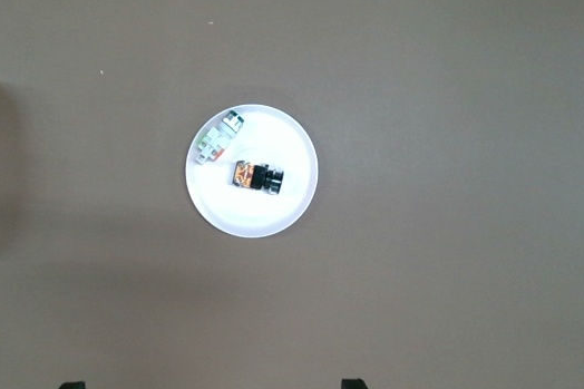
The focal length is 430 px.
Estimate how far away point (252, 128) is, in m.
0.61
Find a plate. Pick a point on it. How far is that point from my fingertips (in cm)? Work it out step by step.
Where the fingertips would meet: at (213, 388), depth ≈ 16.4 cm
Plate: at (273, 139), depth ≈ 60.9 cm
Forward = object depth − fingertip depth = 60.9 − 16.4 = 44.5 cm
Right of the fingertips ≈ 5.5 cm
Down from the fingertips ≈ -18.9 cm
Straight-line distance = √(forward² + right² + down²) = √(44.5² + 5.5² + (-18.9)²) = 48.7 cm
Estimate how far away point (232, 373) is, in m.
0.66
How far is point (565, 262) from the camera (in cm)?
62.4
